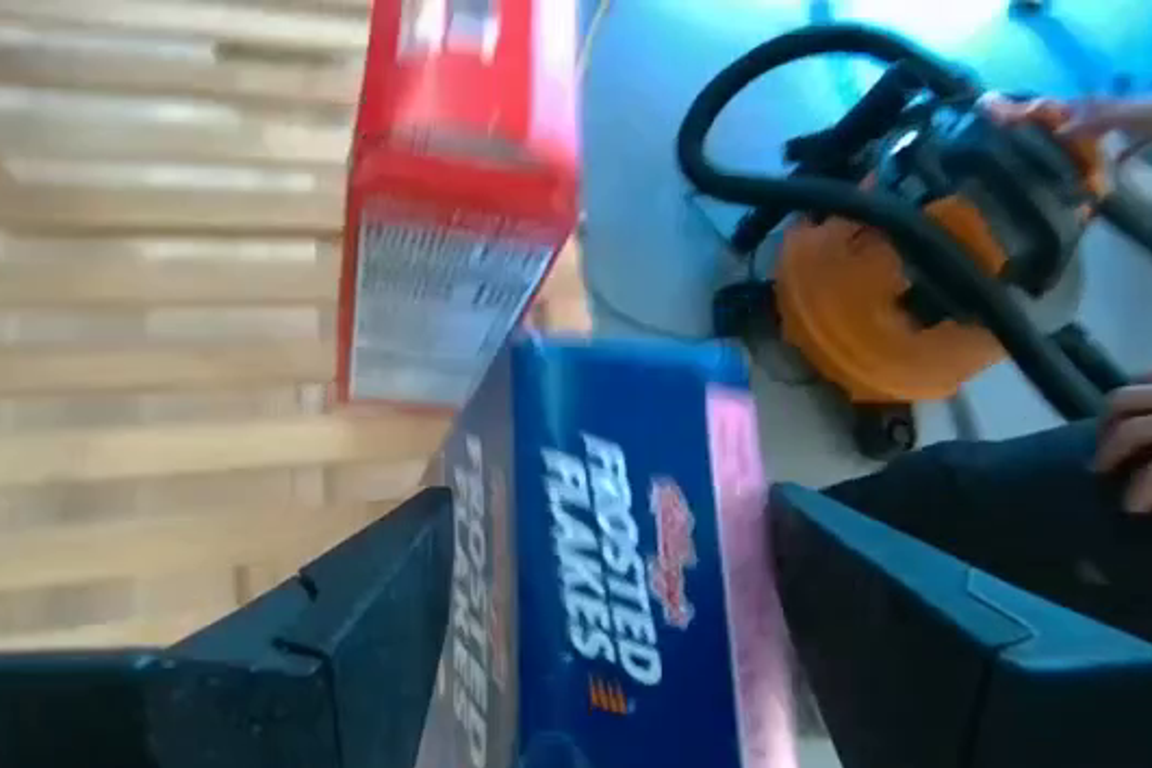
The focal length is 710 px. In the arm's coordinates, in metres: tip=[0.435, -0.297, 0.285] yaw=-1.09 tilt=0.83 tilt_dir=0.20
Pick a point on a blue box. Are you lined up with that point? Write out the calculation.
Blue box: pixel (604, 567)
Where the gripper would land, going straight down: (621, 511)
Gap right in the picture ≈ -0.009 m
Gap up in the picture ≈ -0.012 m
Picture right, in the arm's axes = (cos(yaw), sin(yaw)) = (cos(-1.09), sin(-1.09)) = (0.462, -0.887)
Picture up, in the arm's axes = (-sin(yaw), cos(yaw)) = (0.887, 0.462)
Move = gap right × picture right + gap up × picture up = -0.009 × (0.462, -0.887) + (-0.012) × (0.887, 0.462) = (-0.015, 0.002) m
Target = tip + move = (0.435, -0.297) + (-0.015, 0.002) = (0.420, -0.295) m
Distance to move = √((-0.015)² + 0.002²) = 0.015 m
Lined up (within 0.02 m)? 0.015 < 0.02, so yes
